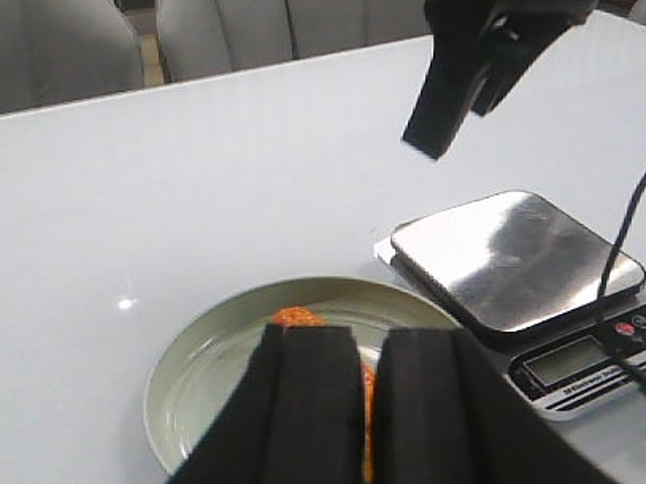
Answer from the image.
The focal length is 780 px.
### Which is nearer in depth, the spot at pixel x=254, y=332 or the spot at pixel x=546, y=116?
the spot at pixel x=254, y=332

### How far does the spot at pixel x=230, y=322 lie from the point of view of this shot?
51.5 cm

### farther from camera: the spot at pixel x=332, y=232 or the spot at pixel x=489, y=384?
the spot at pixel x=332, y=232

